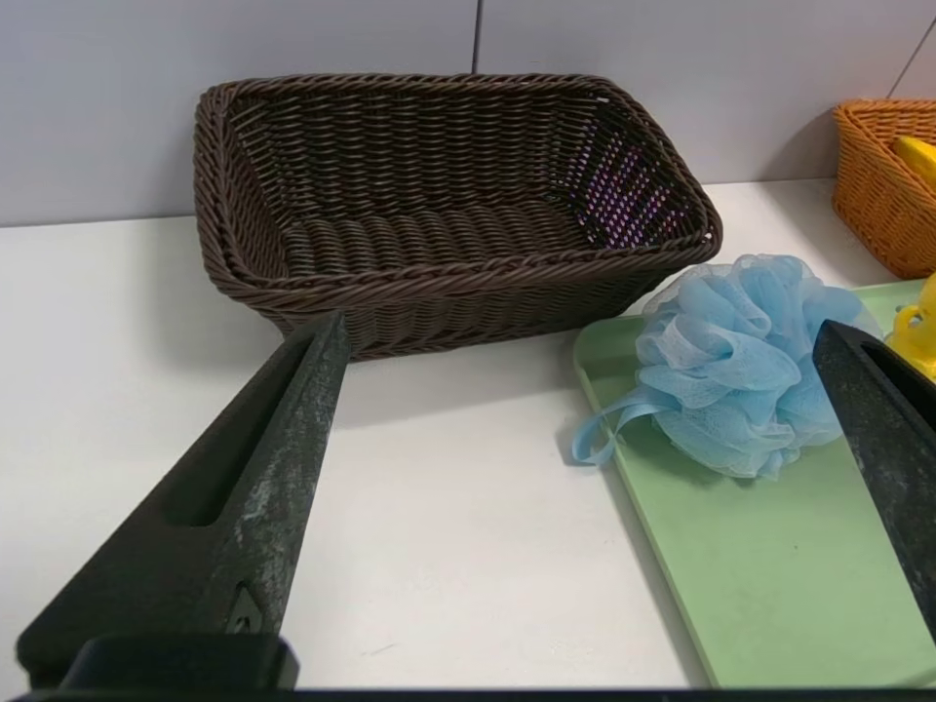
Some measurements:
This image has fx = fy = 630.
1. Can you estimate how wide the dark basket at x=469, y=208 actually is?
About 7.5 in.
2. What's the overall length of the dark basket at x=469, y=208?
About 11.6 in.
